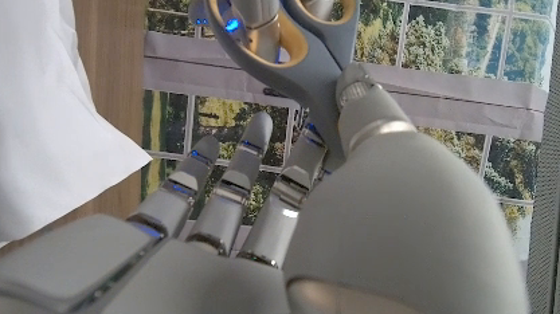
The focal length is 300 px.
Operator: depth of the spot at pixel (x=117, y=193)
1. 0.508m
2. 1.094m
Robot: 1. 0.508m
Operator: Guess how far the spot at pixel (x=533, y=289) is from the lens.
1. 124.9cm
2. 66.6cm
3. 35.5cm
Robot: 1. 124.9cm
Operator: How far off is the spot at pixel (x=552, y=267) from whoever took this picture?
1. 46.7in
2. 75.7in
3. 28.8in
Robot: 1. 46.7in
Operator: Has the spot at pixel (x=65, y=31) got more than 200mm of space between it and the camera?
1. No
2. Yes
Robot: 2. Yes
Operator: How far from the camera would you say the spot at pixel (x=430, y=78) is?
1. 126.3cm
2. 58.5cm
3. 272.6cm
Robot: 2. 58.5cm
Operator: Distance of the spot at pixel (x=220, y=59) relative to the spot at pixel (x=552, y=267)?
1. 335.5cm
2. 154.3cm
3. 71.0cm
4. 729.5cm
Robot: 2. 154.3cm
